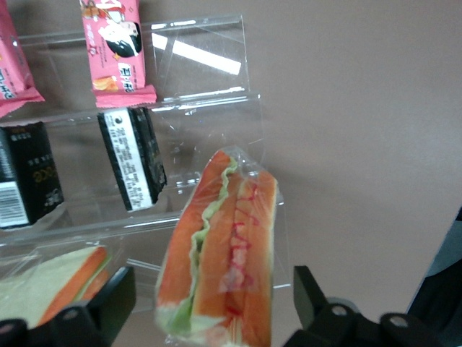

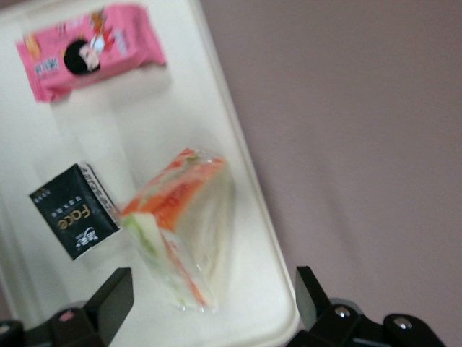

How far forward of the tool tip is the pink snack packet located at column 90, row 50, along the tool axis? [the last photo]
~99 millimeters
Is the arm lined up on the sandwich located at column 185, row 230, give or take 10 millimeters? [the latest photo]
nope
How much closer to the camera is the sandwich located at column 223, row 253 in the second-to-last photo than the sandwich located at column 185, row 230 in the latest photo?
60 millimeters
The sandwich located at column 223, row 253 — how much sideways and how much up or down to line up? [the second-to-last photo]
5 millimeters to the right, 21 millimeters up
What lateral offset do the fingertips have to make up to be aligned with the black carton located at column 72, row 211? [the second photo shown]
135 millimeters to the left
